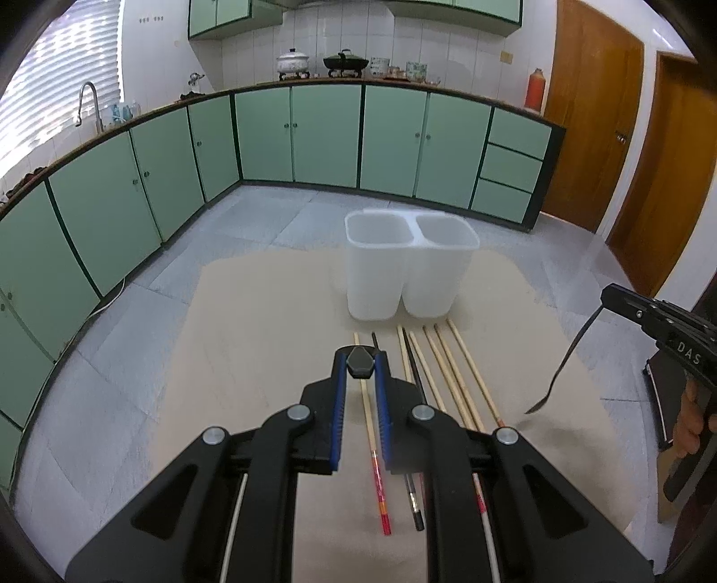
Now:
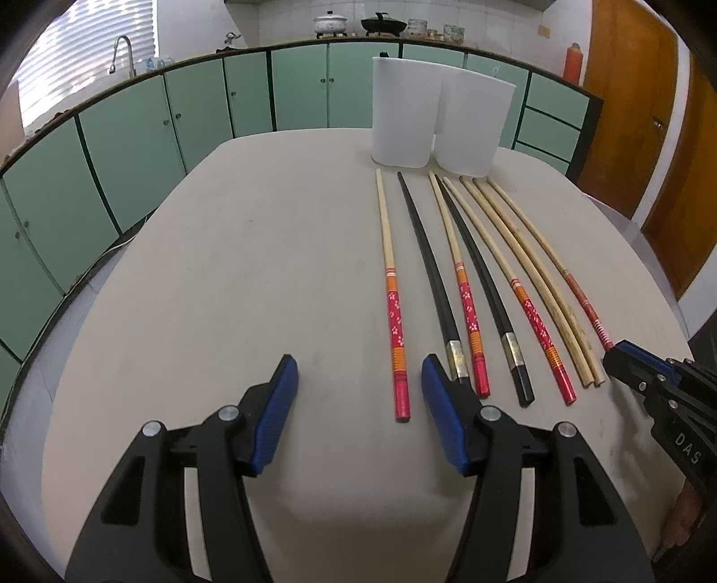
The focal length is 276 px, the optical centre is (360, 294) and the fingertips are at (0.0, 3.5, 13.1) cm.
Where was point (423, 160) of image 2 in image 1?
[393, 310]
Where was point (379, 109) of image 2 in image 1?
[354, 262]
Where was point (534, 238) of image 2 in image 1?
[479, 391]
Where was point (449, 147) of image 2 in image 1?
[415, 300]
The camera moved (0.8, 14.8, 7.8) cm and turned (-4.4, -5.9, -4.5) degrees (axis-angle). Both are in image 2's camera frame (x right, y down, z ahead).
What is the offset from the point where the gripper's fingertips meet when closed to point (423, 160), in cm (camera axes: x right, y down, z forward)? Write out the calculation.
In image 1: (393, 310)
Lens distortion: too large to triangulate
Estimated depth: about 27.1 cm
Right of the camera: about 6.8 cm
Down from the camera: about -14.6 cm
Offset = (right, down, depth) - fingertips = (6.8, -14.6, 27.1) - (0.0, 3.5, 13.1) = (6.8, -18.1, 14.0) cm
Is that point where the fingertips would close? no
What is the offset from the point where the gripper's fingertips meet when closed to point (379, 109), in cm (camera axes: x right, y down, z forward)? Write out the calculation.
In image 1: (354, 262)
Lens distortion: too large to triangulate
Estimated depth: about 23.2 cm
Right of the camera: about 1.9 cm
Down from the camera: about -18.6 cm
Offset = (right, down, depth) - fingertips = (1.9, -18.6, 23.2) - (0.0, 3.5, 13.1) = (1.9, -22.1, 10.1) cm
Is that point where the fingertips would close? no
